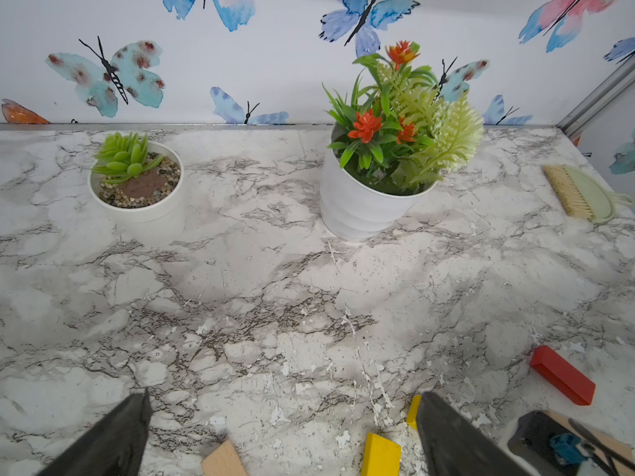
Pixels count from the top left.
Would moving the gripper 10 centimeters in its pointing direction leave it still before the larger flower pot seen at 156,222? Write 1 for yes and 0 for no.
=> 1
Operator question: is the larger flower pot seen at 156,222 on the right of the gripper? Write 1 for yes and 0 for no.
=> 0
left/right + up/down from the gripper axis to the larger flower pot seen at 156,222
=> left by 13.3 centimeters, then down by 2.3 centimeters
